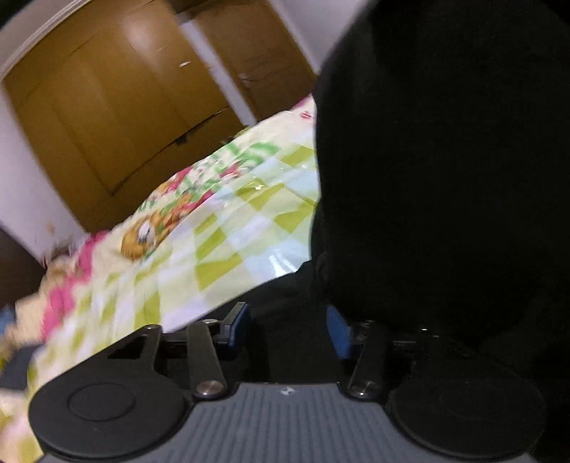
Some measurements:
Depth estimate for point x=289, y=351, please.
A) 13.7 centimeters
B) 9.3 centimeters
A
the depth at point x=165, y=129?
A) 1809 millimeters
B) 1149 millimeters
A
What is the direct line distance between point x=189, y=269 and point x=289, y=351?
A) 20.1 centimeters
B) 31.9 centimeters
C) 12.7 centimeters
A
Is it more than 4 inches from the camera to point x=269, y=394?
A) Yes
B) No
B
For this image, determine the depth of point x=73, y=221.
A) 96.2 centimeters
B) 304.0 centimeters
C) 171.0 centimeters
C
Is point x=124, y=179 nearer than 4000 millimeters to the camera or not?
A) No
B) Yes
B
